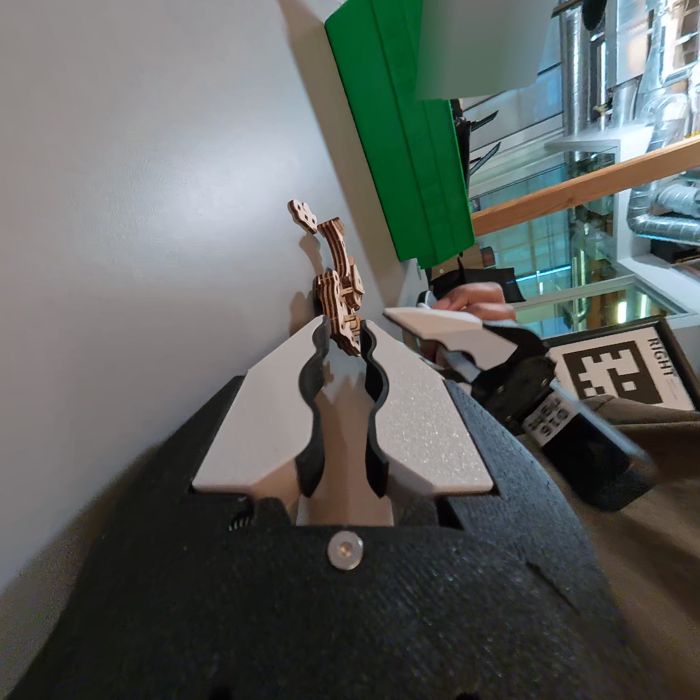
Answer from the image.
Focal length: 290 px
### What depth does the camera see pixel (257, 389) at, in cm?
9.0 cm

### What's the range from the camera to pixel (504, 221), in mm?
2485 mm

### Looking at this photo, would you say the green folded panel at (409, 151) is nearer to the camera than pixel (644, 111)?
Yes

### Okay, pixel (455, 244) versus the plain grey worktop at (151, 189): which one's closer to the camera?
The plain grey worktop at (151, 189)

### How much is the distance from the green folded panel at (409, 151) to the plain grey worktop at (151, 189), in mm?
330 mm

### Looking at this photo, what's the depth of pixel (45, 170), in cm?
7.5 cm

